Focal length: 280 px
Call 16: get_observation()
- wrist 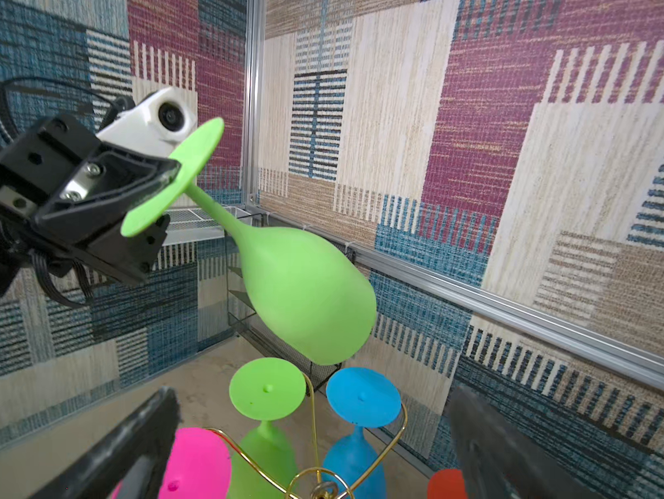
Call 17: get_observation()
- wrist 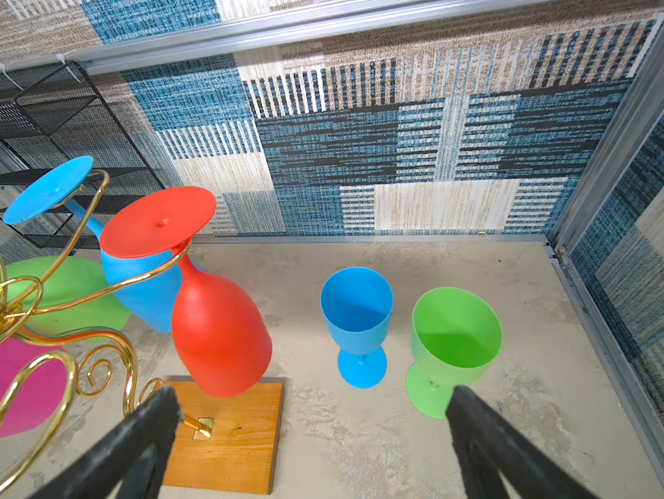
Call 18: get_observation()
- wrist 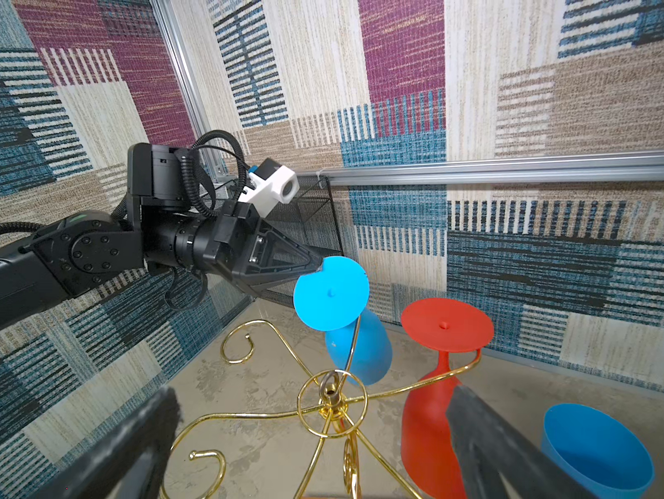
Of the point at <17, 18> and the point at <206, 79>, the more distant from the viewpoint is the point at <206, 79>.
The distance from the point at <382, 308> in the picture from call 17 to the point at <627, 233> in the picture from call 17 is 40 cm.
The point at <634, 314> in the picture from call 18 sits 51 cm from the camera.
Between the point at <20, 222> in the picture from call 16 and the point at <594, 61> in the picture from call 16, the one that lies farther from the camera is the point at <594, 61> in the picture from call 16.
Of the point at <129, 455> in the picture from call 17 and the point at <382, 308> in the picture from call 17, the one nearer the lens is the point at <129, 455> in the picture from call 17.
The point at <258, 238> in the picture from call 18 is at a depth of 29 cm.
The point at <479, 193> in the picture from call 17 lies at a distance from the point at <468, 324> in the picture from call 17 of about 31 cm.
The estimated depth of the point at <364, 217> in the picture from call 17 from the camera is 62 cm.
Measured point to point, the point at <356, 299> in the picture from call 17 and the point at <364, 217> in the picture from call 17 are 28 cm apart.
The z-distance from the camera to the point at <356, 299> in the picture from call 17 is 38 cm.
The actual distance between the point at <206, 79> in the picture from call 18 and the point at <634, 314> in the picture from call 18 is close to 100 cm.
